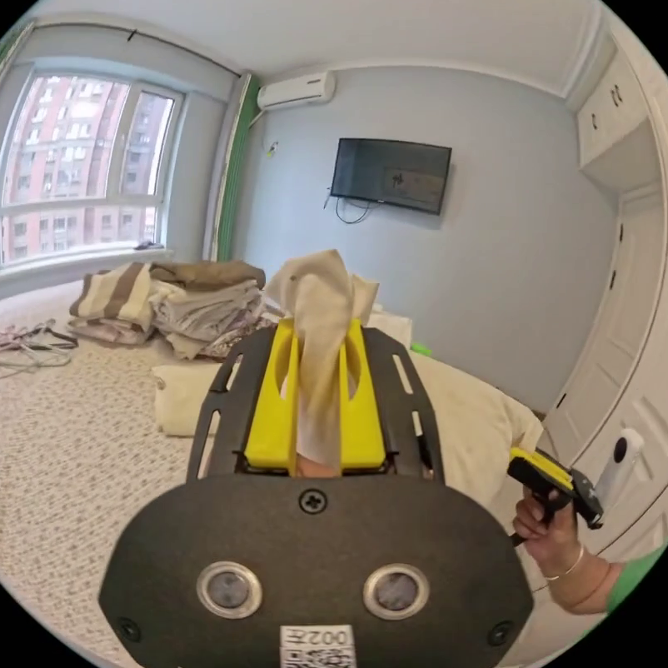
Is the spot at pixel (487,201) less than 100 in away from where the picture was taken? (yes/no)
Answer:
Yes.
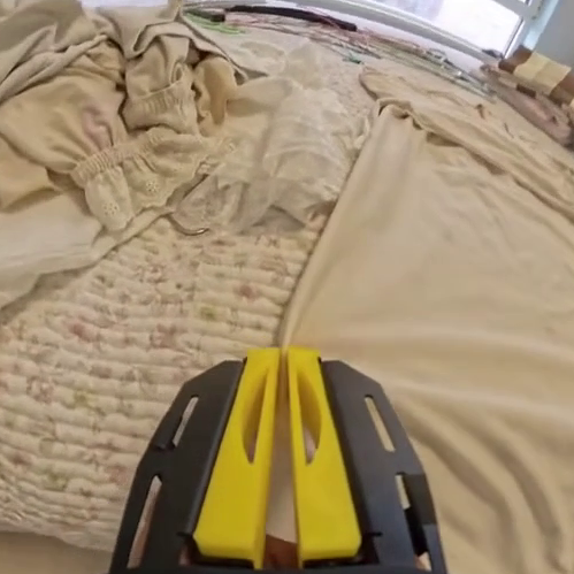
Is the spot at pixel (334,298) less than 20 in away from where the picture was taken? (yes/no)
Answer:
Yes.
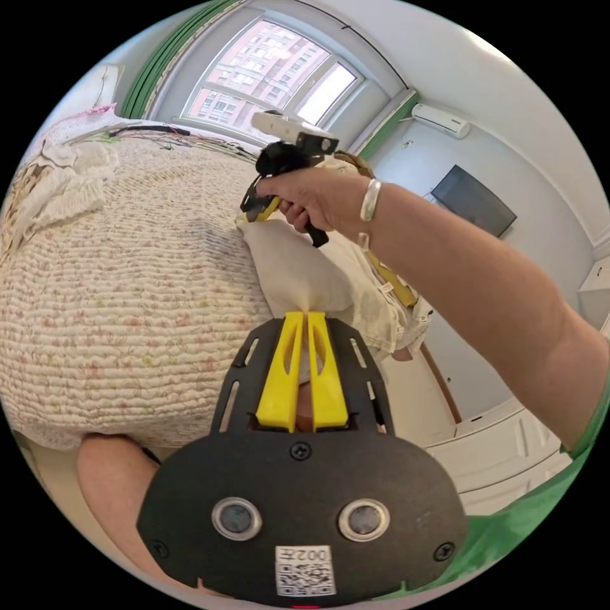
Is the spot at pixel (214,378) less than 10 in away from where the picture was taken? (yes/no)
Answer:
Yes.
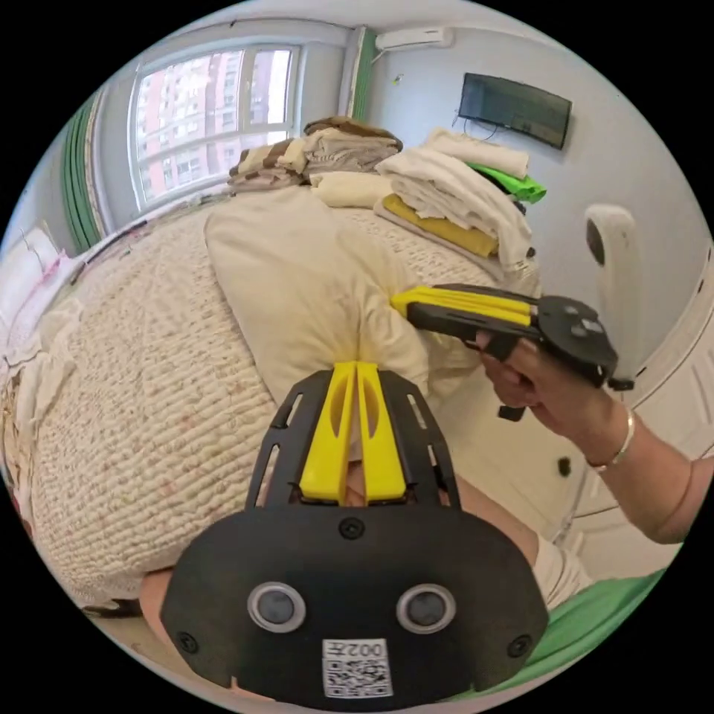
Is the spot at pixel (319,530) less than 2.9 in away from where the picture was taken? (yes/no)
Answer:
Yes.
